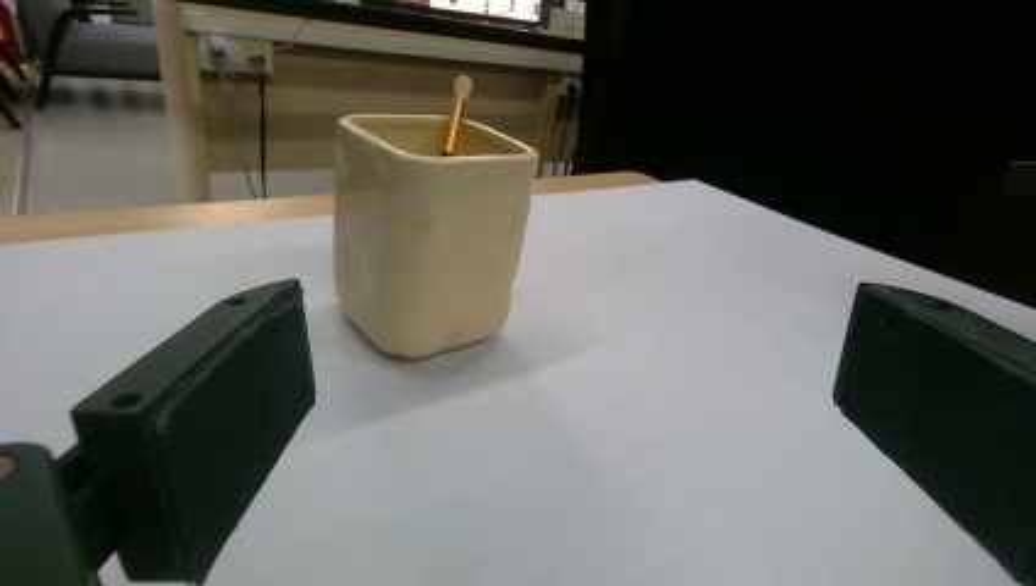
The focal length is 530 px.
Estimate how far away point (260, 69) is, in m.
1.387
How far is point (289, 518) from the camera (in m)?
0.190
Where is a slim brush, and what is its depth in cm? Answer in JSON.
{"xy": [455, 128], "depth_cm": 29.9}
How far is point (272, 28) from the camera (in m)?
1.357
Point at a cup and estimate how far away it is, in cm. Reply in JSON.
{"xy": [428, 208], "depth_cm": 23.4}
